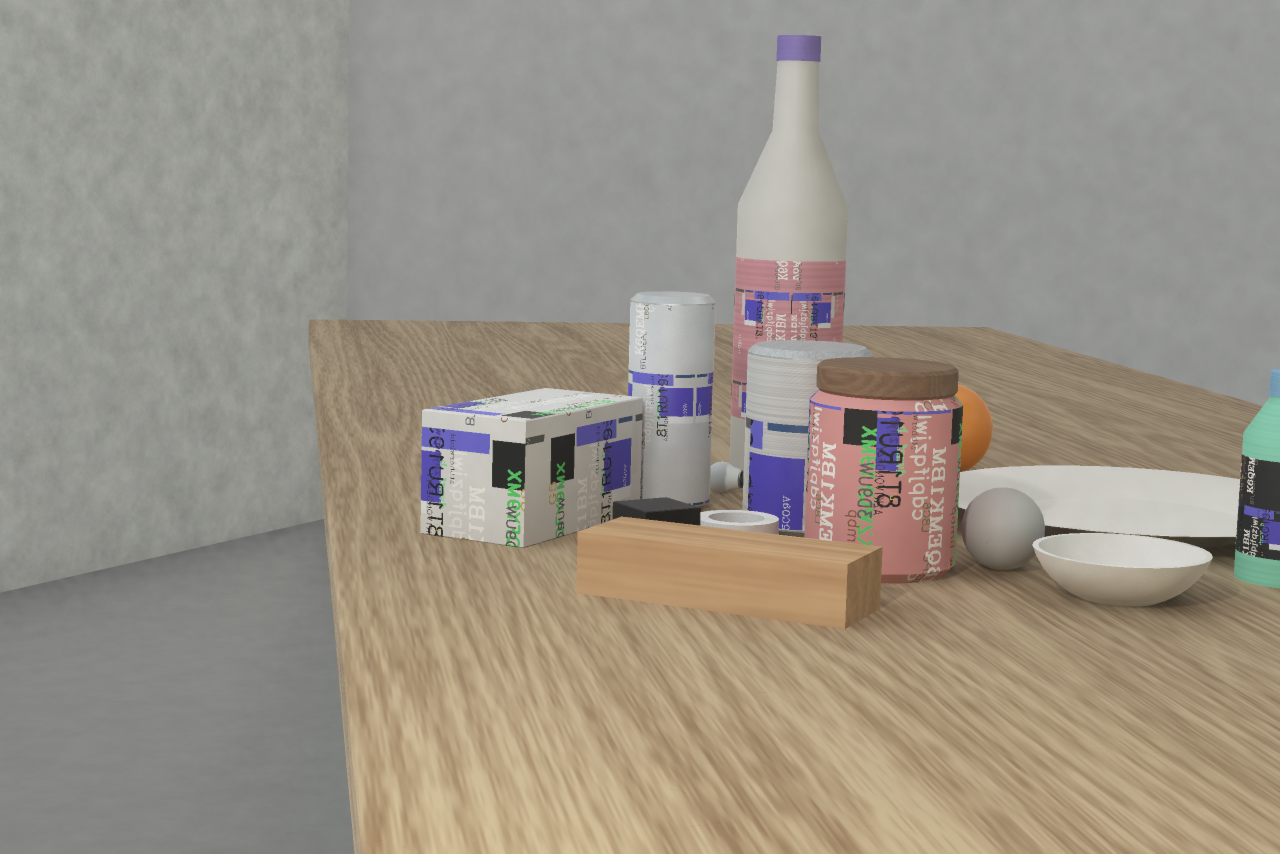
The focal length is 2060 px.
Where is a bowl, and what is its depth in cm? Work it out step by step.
Pixel: (1121, 579)
Endpoints: (1041, 564), (1201, 575)
Apparent span = sqrt((1201 - 1041)**2 + (575 - 564)**2) = 160 px
True span ~ 7.9 cm
Distance from the camera = focal length * true span / apparent span = 2060 * 7.9 / 160 = 101.7 cm
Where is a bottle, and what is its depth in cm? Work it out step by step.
Pixel: (788, 231)
Endpoints: (736, 251), (845, 255)
Apparent span = sqrt((845 - 736)**2 + (255 - 251)**2) = 109 px
True span ~ 7.4 cm
Distance from the camera = focal length * true span / apparent span = 2060 * 7.4 / 109 = 139.9 cm
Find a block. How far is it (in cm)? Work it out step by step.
Pixel: (730, 571)
Endpoints: (577, 554), (880, 589)
Apparent span = sqrt((880 - 577)**2 + (589 - 554)**2) = 305 px
True span ~ 15.3 cm
Distance from the camera = focal length * true span / apparent span = 2060 * 15.3 / 305 = 103.3 cm
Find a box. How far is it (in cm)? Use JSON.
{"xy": [528, 465], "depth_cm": 115.0}
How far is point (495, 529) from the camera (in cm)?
116.2
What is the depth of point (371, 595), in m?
1.03
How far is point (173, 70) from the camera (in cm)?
440.6
